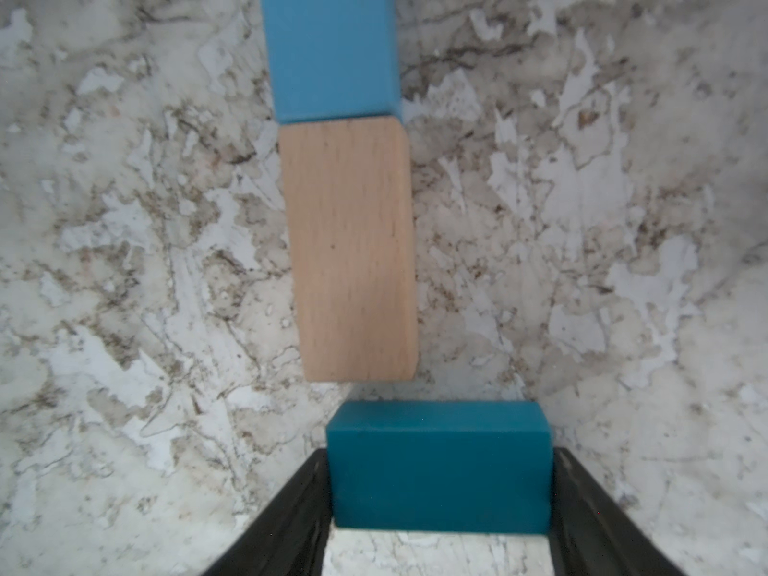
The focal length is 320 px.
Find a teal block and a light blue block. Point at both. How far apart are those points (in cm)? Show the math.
Teal block: pixel (438, 478), depth ≈ 8.3 cm
Light blue block: pixel (330, 60), depth ≈ 7.2 cm
Difference in the image plane ≈ 9.7 cm
Depth difference = 8.3 − 7.2 = 1.1 cm
Distance = √(difference in the image plane² + depth difference²) = √(9.7² + 1.1²) = 9.8 cm
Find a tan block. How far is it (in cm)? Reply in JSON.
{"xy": [352, 249], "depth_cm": 7.8}
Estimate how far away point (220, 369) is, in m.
0.102
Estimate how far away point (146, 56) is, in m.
0.089
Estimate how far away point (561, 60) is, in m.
0.081
